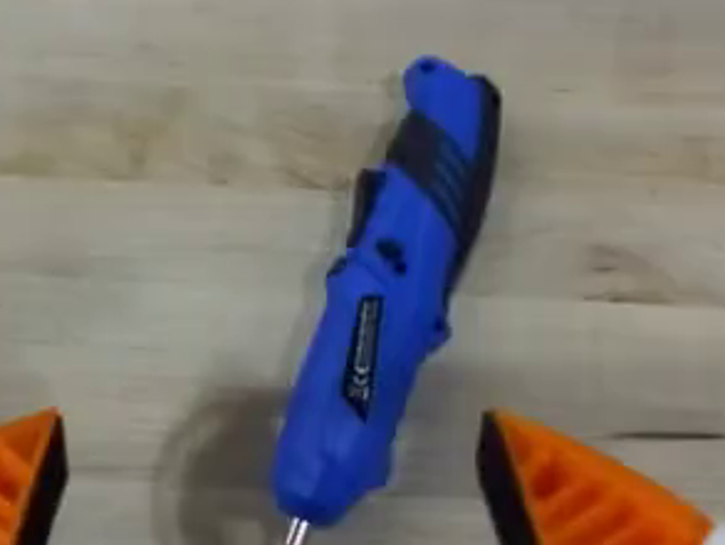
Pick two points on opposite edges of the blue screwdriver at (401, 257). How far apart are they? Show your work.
Physical span ≈ 19.9 cm
Opposite edges: (322, 525), (458, 70)
Span in the image = sqrt((458 - 322)^2 + (525 - 70)^2) = 475 px
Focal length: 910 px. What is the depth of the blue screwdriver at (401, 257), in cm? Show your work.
Depth = focal length * physical span / span in the image = 910 * 19.9 / 475 = 38.1 cm
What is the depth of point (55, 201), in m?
0.420
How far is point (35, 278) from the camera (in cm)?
41.8
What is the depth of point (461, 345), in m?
0.408
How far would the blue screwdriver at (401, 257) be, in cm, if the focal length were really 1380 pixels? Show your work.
Depth = focal length * physical span / span in the image = 1380 * 19.9 / 475 = 57.8 cm
